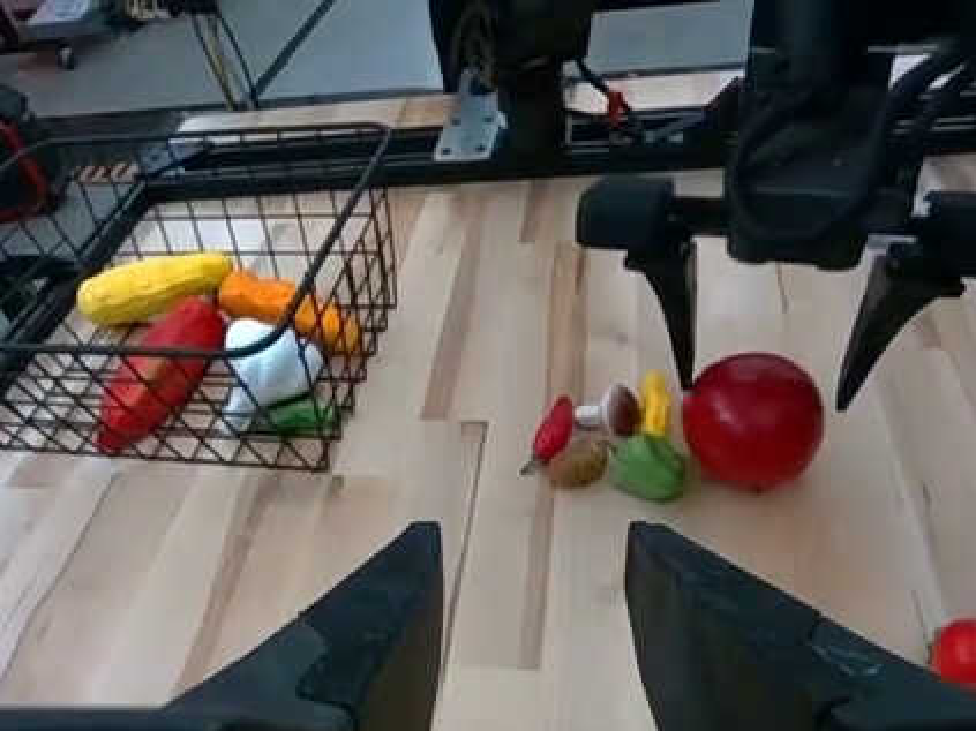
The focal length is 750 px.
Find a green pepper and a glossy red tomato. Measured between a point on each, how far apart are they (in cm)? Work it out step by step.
Green pepper: pixel (649, 464), depth ≈ 38.2 cm
Glossy red tomato: pixel (751, 404), depth ≈ 36.1 cm
Gap across the image ≈ 5.3 cm
Depth gap = 38.2 − 36.1 = 2.1 cm
Straight-line distance = √(gap across the image² + depth gap²) = √(5.3² + 2.1²) = 5.7 cm
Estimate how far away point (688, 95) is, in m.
0.673
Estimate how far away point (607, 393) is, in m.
0.418
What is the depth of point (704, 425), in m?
0.370
